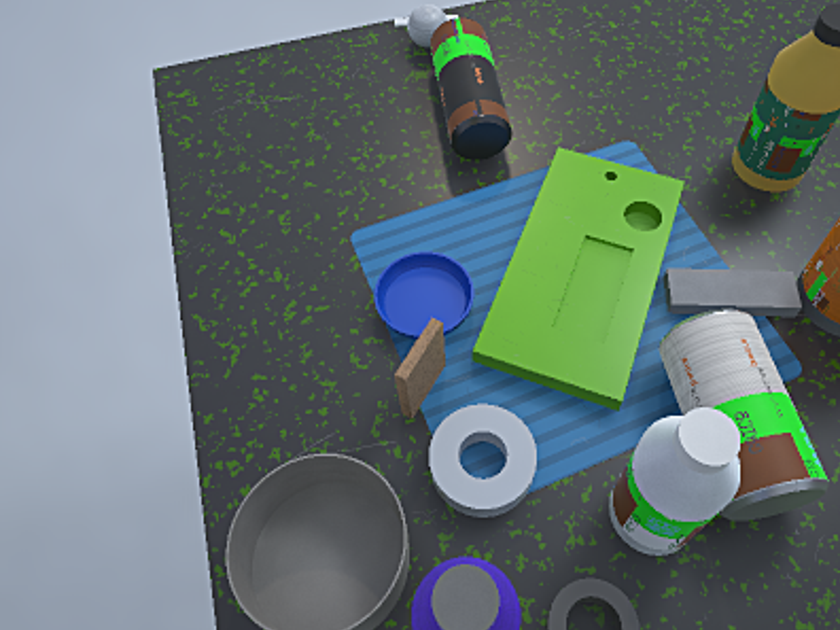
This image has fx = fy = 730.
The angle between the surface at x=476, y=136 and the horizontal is 89°.
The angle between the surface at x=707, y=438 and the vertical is 90°.
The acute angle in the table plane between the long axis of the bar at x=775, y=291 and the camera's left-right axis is 4°.
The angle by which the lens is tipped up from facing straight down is 30°.
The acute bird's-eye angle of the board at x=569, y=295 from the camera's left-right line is 67°.
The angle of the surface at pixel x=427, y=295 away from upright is 90°.
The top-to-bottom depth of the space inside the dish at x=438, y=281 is 0.013m.
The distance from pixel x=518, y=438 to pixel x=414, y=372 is 0.083m.
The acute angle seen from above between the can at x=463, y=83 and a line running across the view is 83°.
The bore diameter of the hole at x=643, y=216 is 0.030m.
